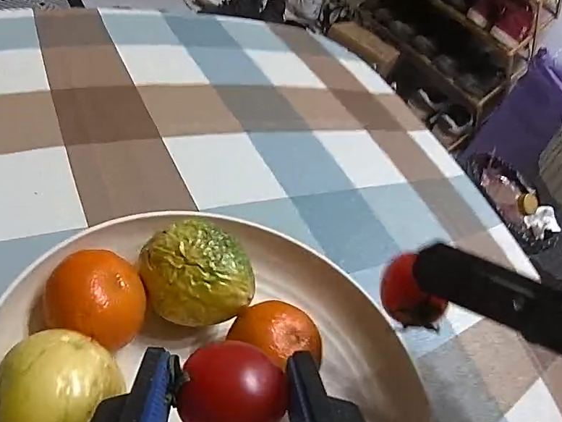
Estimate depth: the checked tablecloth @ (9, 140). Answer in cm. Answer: roughly 29.2 centimetres
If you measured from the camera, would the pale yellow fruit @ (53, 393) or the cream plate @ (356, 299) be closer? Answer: the pale yellow fruit
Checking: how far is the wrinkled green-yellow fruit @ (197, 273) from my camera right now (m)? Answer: roughly 0.207 metres
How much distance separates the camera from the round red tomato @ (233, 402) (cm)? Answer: roughly 10.6 centimetres
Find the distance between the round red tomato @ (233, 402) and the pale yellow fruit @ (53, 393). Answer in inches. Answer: roughly 3.0 inches
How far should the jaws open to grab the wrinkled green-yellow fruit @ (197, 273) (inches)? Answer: roughly 2.0 inches
